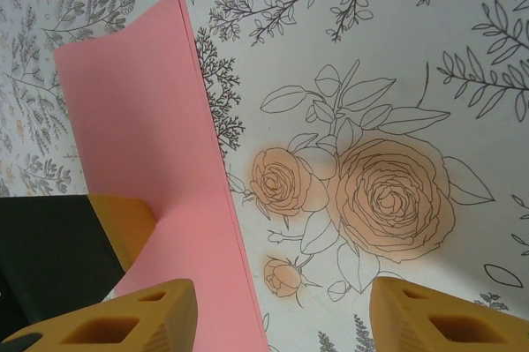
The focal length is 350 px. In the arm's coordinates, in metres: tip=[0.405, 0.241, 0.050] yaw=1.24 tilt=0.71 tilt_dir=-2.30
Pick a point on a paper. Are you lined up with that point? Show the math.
Paper: pixel (132, 85)
Spot straight below the gripper: (344, 252)
Error right in the picture ≈ -0.119 m
Error up in the picture ≈ 0.058 m
Picture right, in the arm's axes = (cos(yaw), sin(yaw)) = (cos(1.24), sin(1.24)) = (0.325, 0.946)
Picture up, in the arm's axes = (-sin(yaw), cos(yaw)) = (-0.946, 0.325)
Move = error right * picture right + error up * picture up = -0.119 * (0.325, 0.946) + 0.058 * (-0.946, 0.325) = (-0.094, -0.094) m
New position = tip + move = (0.405, 0.241) + (-0.094, -0.094) = (0.311, 0.147) m
Distance to move = sqrt((-0.094)^2 + (-0.094)^2) = 0.133 m
Lined up (within 0.02 m)? 0.133 >= 0.02, so no
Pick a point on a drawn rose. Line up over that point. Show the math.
Drawn rose: pixel (389, 206)
Spot straight below the gripper: (344, 252)
Error right in the picture ≈ 0.015 m
Error up in the picture ≈ 0.019 m
Picture right, in the arm's axes = (cos(yaw), sin(yaw)) = (cos(1.24), sin(1.24)) = (0.325, 0.946)
Picture up, in the arm's axes = (-sin(yaw), cos(yaw)) = (-0.946, 0.325)
Move = error right * picture right + error up * picture up = 0.015 * (0.325, 0.946) + 0.019 * (-0.946, 0.325) = (-0.013, 0.020) m
New position = tip + move = (0.405, 0.241) + (-0.013, 0.020) = (0.392, 0.261) m
Distance to move = sqrt((-0.013)^2 + 0.020^2) = 0.024 m
Lined up to begin with (within 0.02 m)? 0.024 >= 0.02, so no
